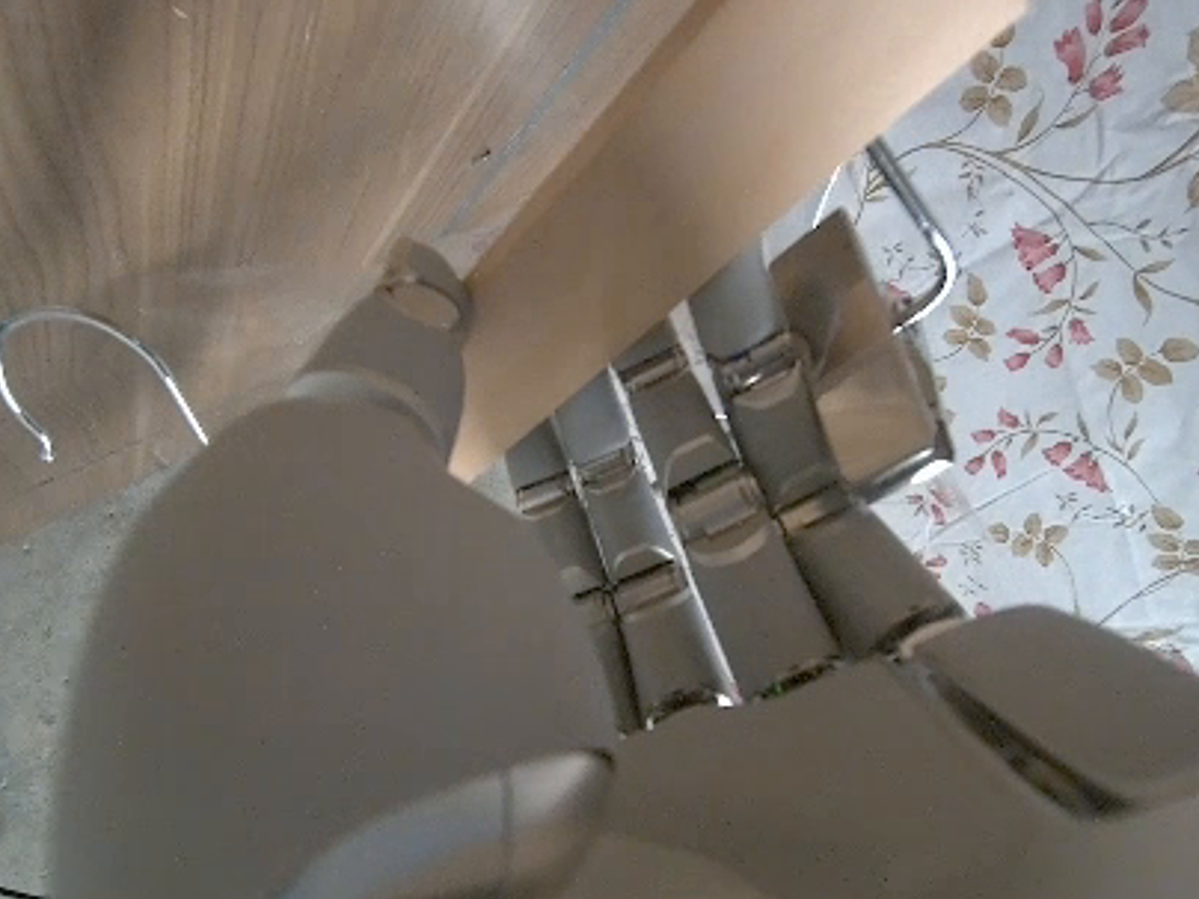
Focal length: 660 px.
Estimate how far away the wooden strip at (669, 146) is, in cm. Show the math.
Physical size ≈ 2.8 cm
Edge pixels: (623, 92), (750, 241)
Size in the image = √((750 − 623)² + (241 − 92)²) = 196 px
Distance from the camera = focal length × physical size / size in the image = 660 × 2.8 / 196 = 9.4 cm
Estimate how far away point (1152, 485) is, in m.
0.559
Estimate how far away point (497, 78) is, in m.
0.361
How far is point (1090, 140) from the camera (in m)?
0.469
